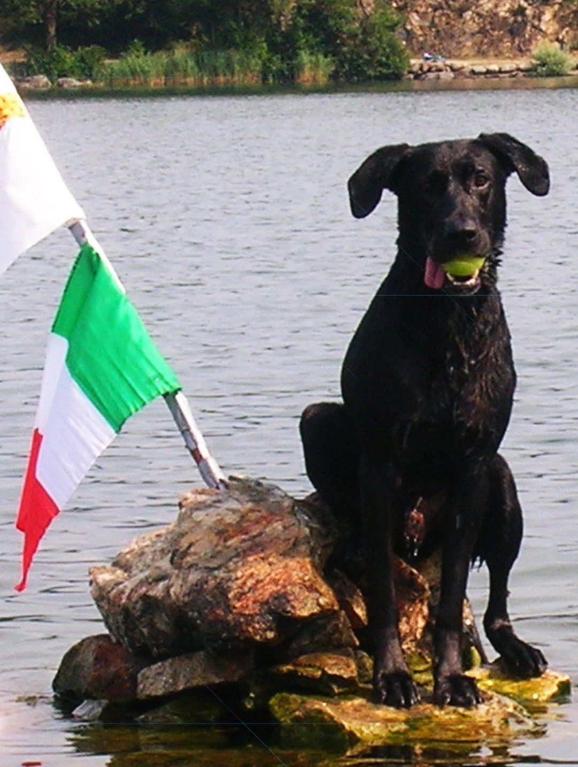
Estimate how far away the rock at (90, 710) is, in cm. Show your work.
Edge pixels: (72, 711), (104, 712)
Physical size ≈ 11.1 cm
Apparent size = √((104 - 72)² + (712 - 711)²) = 32 px
Focal length ≈ 2050 px
Distance from the camera = focal length · physical size / apparent size = 2050 · 11.1 / 32 = 711.1 cm
